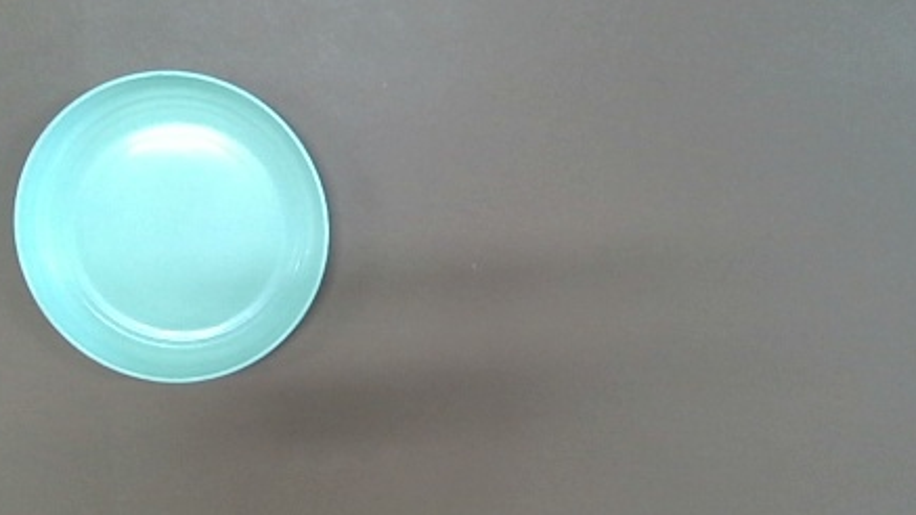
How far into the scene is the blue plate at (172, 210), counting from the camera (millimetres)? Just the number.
529
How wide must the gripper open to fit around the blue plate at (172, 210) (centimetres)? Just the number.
19.7
